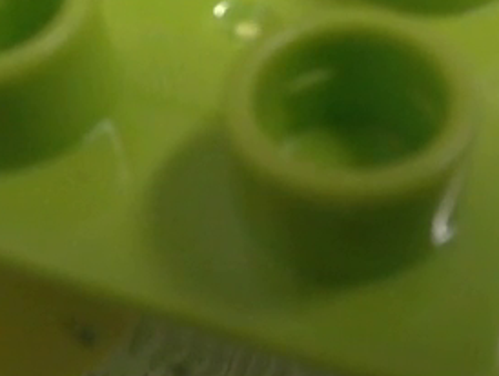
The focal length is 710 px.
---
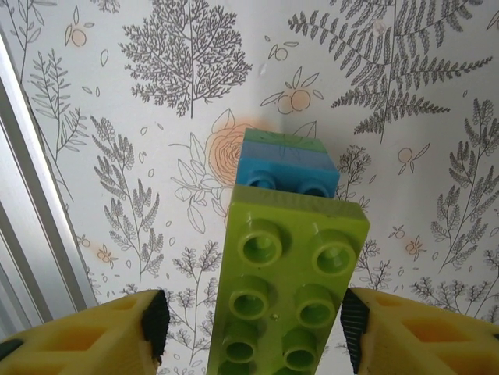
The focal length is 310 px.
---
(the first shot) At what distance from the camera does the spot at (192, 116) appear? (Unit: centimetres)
roughly 5.2cm
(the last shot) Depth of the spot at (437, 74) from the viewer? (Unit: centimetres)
roughly 15.1cm
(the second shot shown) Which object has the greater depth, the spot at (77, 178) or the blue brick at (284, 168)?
the spot at (77, 178)
